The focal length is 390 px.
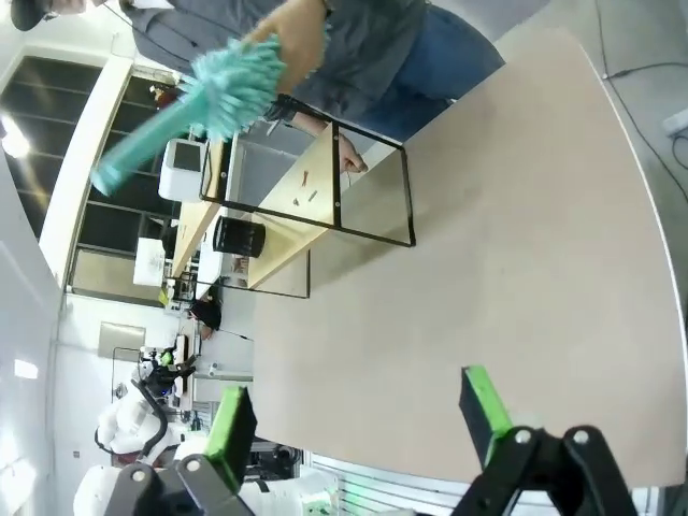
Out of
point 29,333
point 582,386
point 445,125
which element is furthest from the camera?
point 29,333

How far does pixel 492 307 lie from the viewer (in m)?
0.50

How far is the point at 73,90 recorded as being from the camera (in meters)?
5.45

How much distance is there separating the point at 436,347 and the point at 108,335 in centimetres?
634.4

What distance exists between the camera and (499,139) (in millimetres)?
521

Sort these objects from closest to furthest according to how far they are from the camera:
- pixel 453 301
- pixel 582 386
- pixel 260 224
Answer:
pixel 582 386, pixel 453 301, pixel 260 224

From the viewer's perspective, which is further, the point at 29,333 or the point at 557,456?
the point at 29,333

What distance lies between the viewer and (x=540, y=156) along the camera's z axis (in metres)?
0.46

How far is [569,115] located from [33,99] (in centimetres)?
804.9

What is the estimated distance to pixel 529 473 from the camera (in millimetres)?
86

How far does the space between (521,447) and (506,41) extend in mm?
1980

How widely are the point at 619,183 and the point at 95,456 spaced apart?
6799mm

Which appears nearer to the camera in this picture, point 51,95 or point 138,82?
point 51,95

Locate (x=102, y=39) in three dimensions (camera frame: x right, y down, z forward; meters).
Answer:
(-4.207, -3.925, 4.967)

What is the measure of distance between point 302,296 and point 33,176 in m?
6.62

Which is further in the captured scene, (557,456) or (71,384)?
(71,384)

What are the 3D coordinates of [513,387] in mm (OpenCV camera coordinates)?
(214, 155, 445)

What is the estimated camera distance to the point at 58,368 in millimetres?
4773

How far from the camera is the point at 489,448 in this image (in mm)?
98

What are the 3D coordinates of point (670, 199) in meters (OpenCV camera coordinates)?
(1.023, -0.208, 0.901)

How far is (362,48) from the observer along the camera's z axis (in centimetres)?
74.0

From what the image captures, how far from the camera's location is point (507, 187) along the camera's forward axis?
1.638ft

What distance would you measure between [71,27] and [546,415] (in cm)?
758.2
